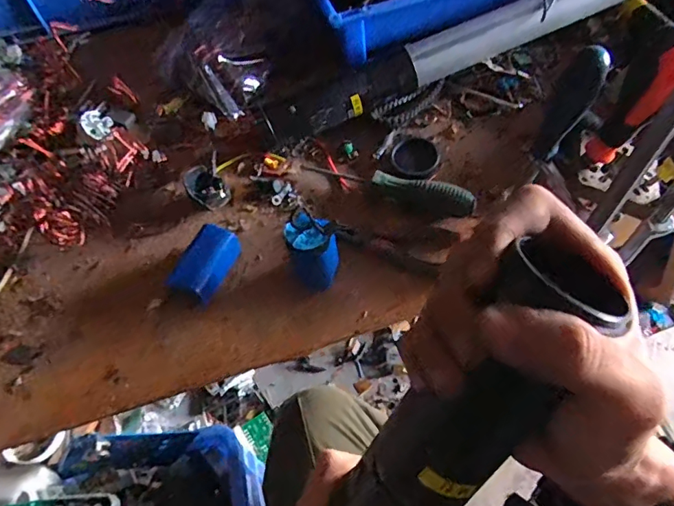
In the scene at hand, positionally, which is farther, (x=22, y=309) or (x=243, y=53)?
(x=243, y=53)

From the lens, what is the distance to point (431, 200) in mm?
487

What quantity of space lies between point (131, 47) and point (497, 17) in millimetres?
496

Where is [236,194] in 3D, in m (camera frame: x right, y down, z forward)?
(-0.107, -0.064, 0.534)

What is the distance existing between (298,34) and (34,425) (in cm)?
48.3

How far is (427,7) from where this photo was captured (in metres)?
0.563

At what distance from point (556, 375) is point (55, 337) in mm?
458

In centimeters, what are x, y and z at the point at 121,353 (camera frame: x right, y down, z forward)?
(-19.1, 9.0, 45.1)

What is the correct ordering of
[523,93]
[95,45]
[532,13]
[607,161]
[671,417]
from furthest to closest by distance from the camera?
[671,417], [95,45], [523,93], [532,13], [607,161]

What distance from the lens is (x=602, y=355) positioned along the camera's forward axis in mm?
140

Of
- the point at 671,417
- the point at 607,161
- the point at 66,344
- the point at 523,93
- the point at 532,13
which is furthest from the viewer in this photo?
the point at 671,417

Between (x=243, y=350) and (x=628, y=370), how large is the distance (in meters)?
0.354

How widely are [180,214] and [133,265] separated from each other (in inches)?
2.70

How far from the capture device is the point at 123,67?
2.311ft

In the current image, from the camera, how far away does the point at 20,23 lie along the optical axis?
2.186 feet

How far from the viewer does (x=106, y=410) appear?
1.407ft

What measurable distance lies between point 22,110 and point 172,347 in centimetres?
33.9

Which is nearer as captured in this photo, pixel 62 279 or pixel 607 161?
pixel 607 161

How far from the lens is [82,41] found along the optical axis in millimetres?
668

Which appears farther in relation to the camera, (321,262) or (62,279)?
(62,279)

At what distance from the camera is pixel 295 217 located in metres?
0.423

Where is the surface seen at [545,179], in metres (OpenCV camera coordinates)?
(0.192, -0.067, 0.427)

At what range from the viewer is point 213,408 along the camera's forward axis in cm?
114.2
